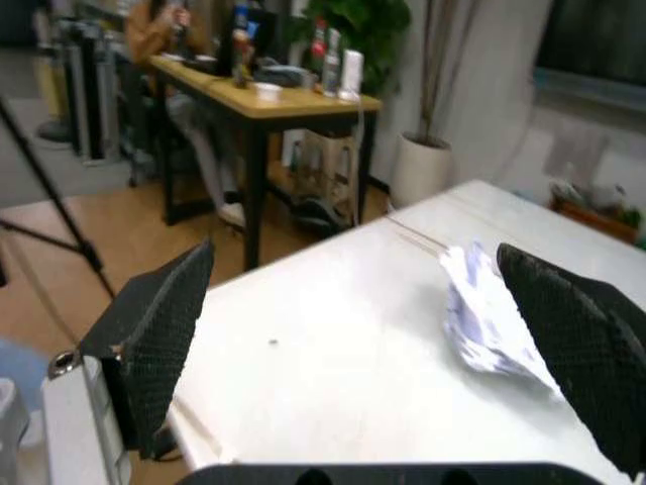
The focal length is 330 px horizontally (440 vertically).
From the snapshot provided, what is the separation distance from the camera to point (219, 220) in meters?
2.15

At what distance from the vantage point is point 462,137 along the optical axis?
7.891 feet

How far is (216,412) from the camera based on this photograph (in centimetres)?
25.4

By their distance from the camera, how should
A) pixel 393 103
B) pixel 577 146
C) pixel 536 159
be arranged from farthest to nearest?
pixel 393 103
pixel 536 159
pixel 577 146

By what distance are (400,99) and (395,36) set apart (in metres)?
0.37

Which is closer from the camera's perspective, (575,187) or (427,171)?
(575,187)

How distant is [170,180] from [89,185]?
761 millimetres

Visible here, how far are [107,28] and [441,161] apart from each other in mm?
2564

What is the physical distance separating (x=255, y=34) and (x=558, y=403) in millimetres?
1595

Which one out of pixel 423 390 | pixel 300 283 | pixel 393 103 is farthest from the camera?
pixel 393 103

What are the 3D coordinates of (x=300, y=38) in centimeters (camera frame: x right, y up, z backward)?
(-14.7, 119.2, -252.1)

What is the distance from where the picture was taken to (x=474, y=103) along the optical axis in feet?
7.58

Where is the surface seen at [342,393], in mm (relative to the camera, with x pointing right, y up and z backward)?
(20, -96, -284)

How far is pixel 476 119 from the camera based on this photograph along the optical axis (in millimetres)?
2310

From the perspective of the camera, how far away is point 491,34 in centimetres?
216.2

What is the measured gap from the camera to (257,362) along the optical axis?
0.30m

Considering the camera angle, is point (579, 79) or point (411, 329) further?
point (579, 79)

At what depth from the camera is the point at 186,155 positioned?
227.0 cm

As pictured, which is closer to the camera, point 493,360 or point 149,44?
point 493,360

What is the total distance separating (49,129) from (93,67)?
0.74 m

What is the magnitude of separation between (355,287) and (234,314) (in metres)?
0.15

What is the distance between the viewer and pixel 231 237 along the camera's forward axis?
2.04 meters

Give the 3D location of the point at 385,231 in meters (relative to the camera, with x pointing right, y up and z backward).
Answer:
(0.105, 0.016, -0.523)
